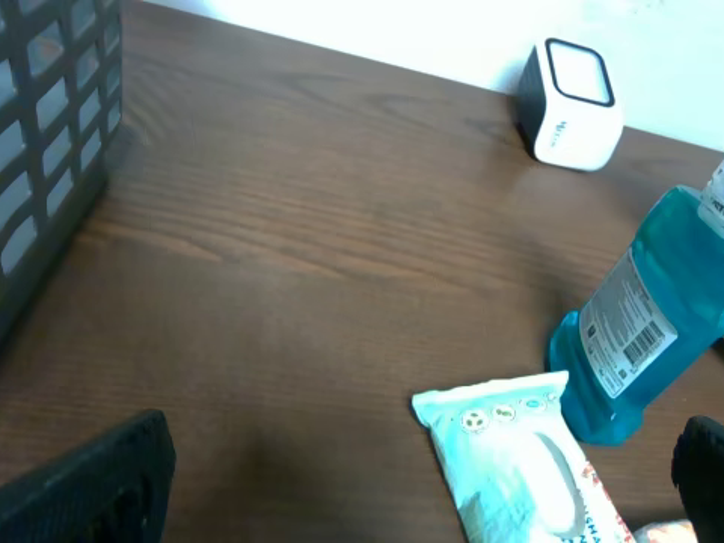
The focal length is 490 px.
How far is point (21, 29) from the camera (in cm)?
16.3
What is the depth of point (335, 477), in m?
0.22
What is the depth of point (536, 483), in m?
0.21
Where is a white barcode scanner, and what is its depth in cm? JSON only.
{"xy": [569, 107], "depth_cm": 45.7}
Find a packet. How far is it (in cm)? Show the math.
Location: (528, 492)
Edges: (452, 497), (578, 447)
Span in the image = sqrt((578 - 452)**2 + (497 - 447)**2) = 136 px
Actual span ~ 6.2 cm
Depth = focal length * actual span / span in the image = 490 * 6.2 / 136 = 22.3 cm
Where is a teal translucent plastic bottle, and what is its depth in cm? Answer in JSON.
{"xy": [706, 276], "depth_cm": 20.5}
